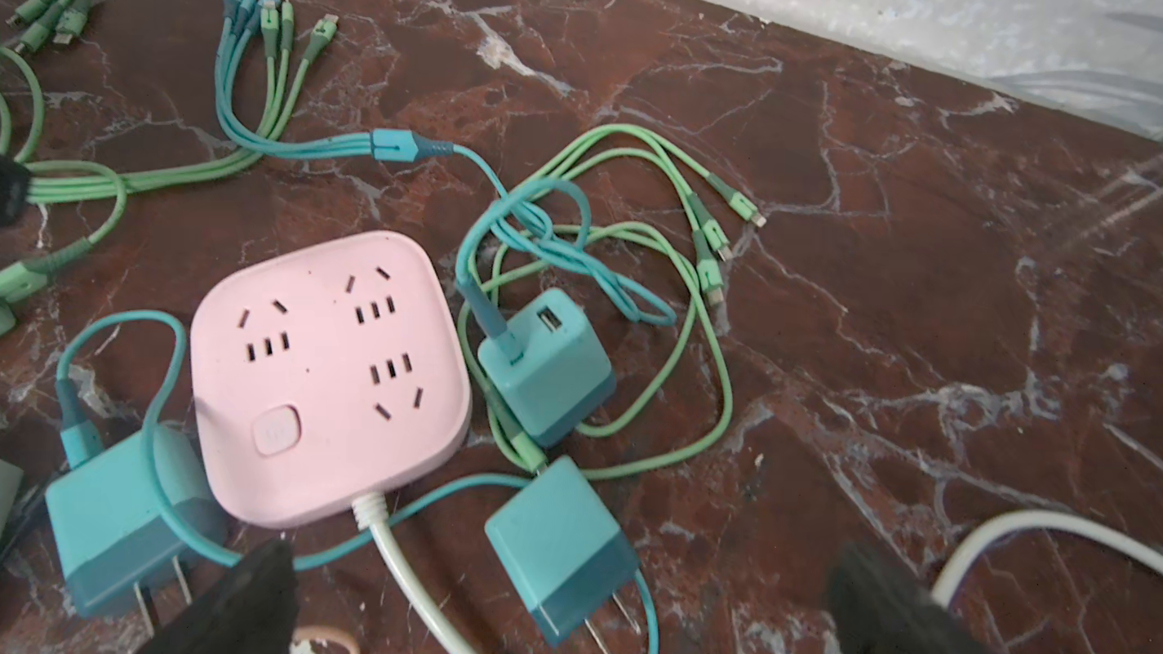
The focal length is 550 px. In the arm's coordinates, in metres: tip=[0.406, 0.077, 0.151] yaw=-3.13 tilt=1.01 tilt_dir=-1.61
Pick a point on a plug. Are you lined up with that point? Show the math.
Plug: at (556, 380)
Spot straight below the gripper: (521, 585)
Error right in the image ~ 0.011 m
Error up in the image ~ 0.060 m
Image right, in the arm's axes = (cos(yaw), sin(yaw)) = (cos(-3.13), sin(-3.13)) = (-1.000, -0.012)
Image up, in the arm's axes = (-sin(yaw), cos(yaw)) = (0.012, -1.000)
Move = error right * image right + error up * image up = 0.011 * (-1.000, -0.012) + 0.060 * (0.012, -1.000) = (-0.010, -0.060) m
Goal = tip + move = (0.406, 0.077) + (-0.010, -0.060) = (0.396, 0.017) m
Distance to move = sqrt((-0.010)**2 + (-0.060)**2) = 0.061 m
Lined up (within 0.02 m)? 0.061 >= 0.02, so no
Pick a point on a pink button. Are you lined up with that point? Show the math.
Pink button: at (278, 428)
Spot straight below the gripper: (521, 585)
Error right in the image ~ -0.090 m
Error up in the image ~ 0.047 m
Image right, in the arm's axes = (cos(yaw), sin(yaw)) = (cos(-3.13), sin(-3.13)) = (-1.000, -0.012)
Image up, in the arm's axes = (-sin(yaw), cos(yaw)) = (0.012, -1.000)
Move = error right * image right + error up * image up = -0.090 * (-1.000, -0.012) + 0.047 * (0.012, -1.000) = (0.091, -0.046) m
Goal = tip + move = (0.406, 0.077) + (0.091, -0.046) = (0.497, 0.031) m
Distance to move = sqrt(0.091**2 + (-0.046)**2) = 0.102 m
Lined up (within 0.02 m)? 0.102 >= 0.02, so no
